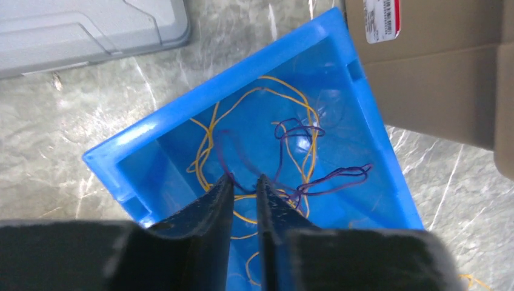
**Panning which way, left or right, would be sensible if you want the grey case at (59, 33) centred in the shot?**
Left

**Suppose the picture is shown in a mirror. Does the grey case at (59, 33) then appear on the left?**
No

